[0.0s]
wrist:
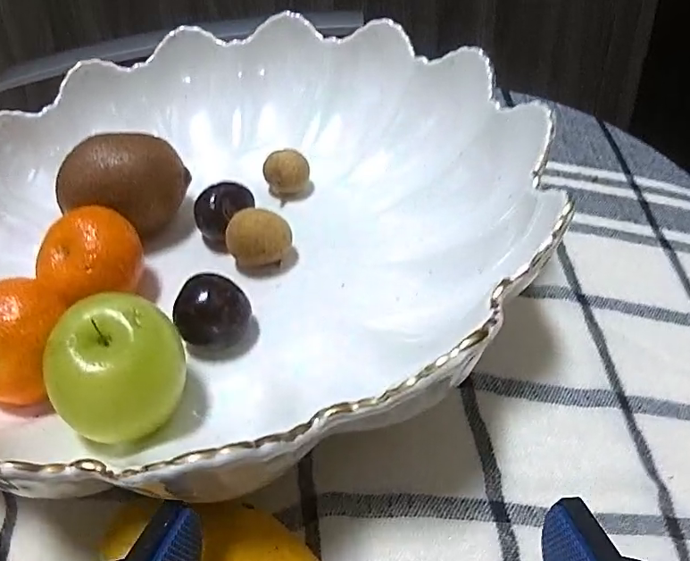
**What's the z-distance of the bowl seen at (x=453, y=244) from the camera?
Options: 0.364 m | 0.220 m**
0.220 m

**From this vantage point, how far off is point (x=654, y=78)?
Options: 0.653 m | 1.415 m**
0.653 m

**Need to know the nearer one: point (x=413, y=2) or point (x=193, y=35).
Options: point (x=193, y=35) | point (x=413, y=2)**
point (x=193, y=35)

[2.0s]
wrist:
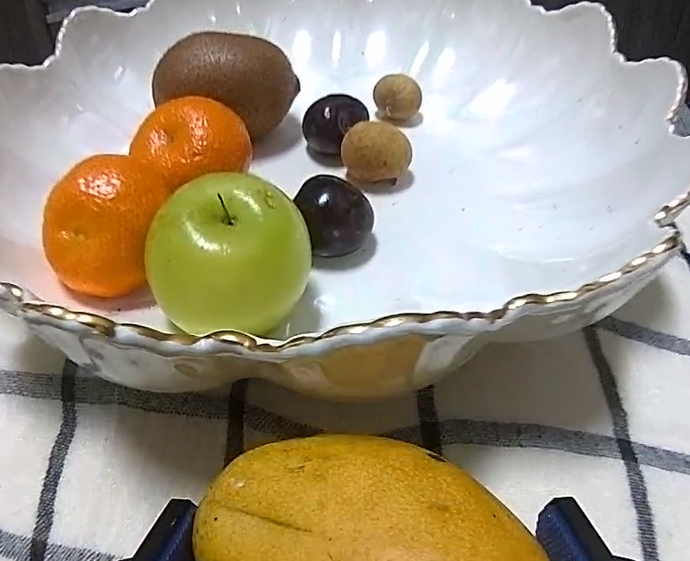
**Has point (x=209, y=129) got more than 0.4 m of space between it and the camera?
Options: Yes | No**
No

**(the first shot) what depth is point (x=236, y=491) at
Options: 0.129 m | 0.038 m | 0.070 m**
0.129 m

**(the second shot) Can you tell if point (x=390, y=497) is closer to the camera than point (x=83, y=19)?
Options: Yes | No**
Yes

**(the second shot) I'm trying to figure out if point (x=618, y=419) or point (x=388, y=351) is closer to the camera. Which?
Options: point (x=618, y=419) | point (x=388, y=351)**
point (x=388, y=351)

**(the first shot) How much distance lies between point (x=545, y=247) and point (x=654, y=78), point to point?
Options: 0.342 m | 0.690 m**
0.690 m

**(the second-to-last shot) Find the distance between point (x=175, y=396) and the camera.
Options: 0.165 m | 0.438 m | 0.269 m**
0.165 m

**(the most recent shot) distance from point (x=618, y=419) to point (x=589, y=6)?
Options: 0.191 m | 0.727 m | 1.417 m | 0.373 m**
0.191 m

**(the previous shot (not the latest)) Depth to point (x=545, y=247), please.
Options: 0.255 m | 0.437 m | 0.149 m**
0.149 m

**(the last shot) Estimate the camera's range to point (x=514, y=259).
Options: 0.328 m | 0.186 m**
0.186 m

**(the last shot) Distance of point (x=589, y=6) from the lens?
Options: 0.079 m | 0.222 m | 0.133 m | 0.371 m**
0.222 m

